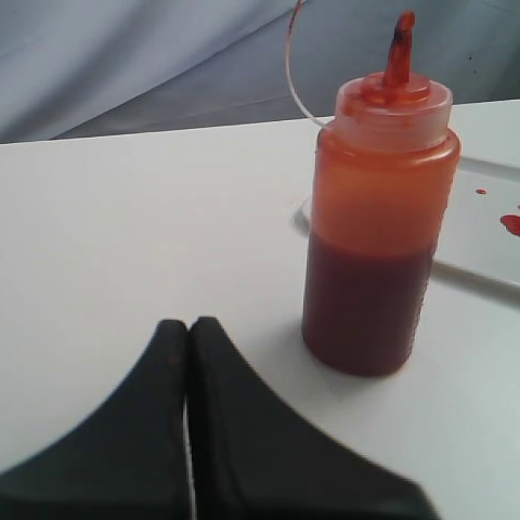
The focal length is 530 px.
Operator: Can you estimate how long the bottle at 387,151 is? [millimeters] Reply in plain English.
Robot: I'd say 191 mm.
